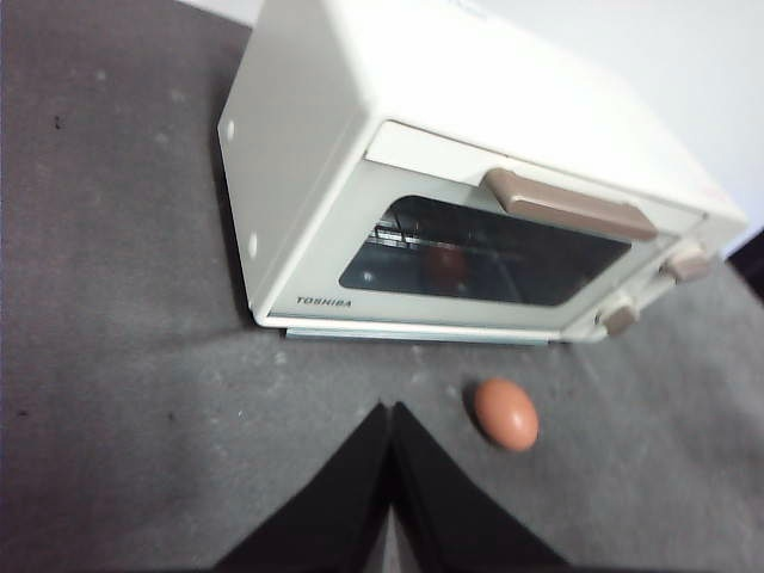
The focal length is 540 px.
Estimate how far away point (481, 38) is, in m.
0.385
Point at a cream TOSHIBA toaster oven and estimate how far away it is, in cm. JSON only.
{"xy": [442, 178], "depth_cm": 29.2}
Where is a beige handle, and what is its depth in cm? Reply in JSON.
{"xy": [523, 197], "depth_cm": 28.9}
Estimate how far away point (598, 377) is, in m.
0.560
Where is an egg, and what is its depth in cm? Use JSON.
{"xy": [505, 411], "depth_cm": 41.9}
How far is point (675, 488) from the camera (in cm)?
50.9
